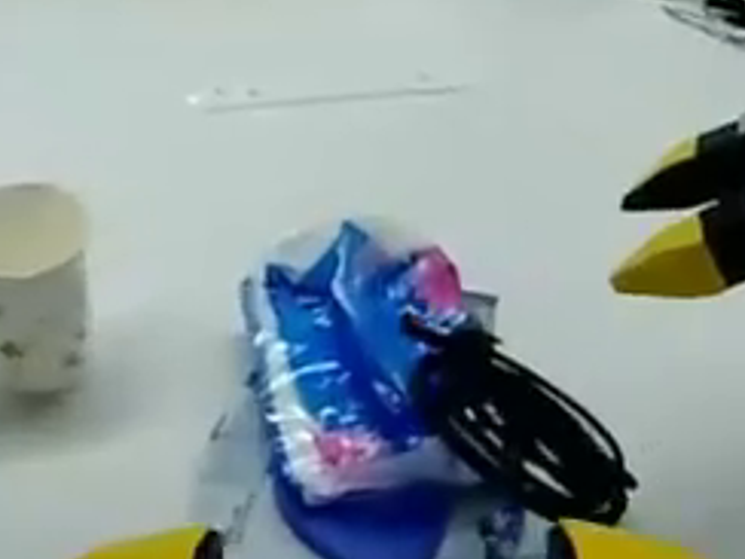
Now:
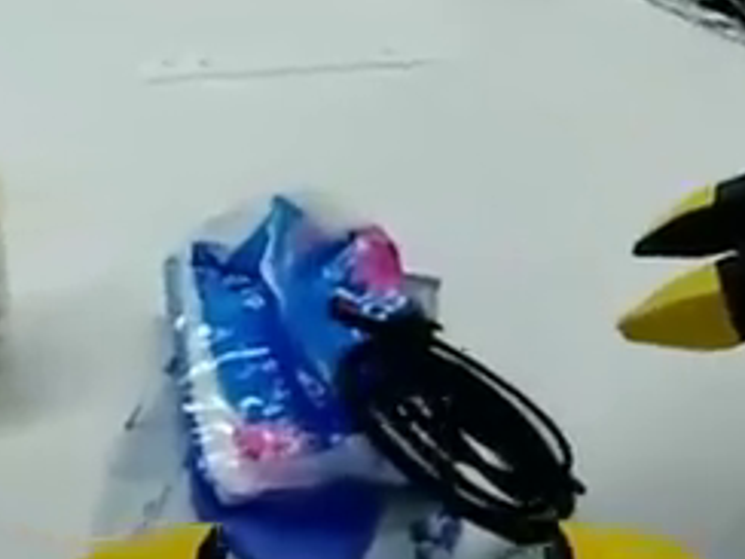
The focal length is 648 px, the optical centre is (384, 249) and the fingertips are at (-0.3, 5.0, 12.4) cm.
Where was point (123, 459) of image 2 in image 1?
[211, 467]
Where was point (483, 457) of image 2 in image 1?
[546, 456]
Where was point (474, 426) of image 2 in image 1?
[536, 429]
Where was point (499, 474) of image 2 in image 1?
[561, 472]
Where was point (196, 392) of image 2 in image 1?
[278, 403]
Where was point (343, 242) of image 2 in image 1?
[406, 264]
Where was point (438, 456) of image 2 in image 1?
[506, 456]
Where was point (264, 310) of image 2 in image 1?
[334, 327]
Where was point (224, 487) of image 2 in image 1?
[309, 489]
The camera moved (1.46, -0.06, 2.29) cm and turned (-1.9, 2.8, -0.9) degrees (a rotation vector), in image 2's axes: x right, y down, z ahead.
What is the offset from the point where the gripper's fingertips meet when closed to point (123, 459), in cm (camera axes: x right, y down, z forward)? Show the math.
Match in image 1: (211, 467)
Lens distortion: too large to triangulate
Depth ≈ 21.9 cm
Right of the camera ≈ -9.7 cm
Down from the camera ≈ 7.8 cm
From the fingertips = (right, down, depth) - fingertips = (-9.7, 7.8, 21.9) - (-0.3, 5.0, 12.4) = (-9.4, 2.8, 9.5) cm
Is that point where the fingertips would close? no
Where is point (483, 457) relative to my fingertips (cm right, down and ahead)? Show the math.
Match in image 1: (546, 456)
Lens distortion: too large to triangulate
Depth ≈ 22.0 cm
Right of the camera ≈ 3.5 cm
Down from the camera ≈ 7.4 cm
From the fingertips = (right, down, depth) - fingertips = (3.5, 7.4, 22.0) - (-0.3, 5.0, 12.4) = (3.8, 2.4, 9.6) cm
Is that point where the fingertips would close? no
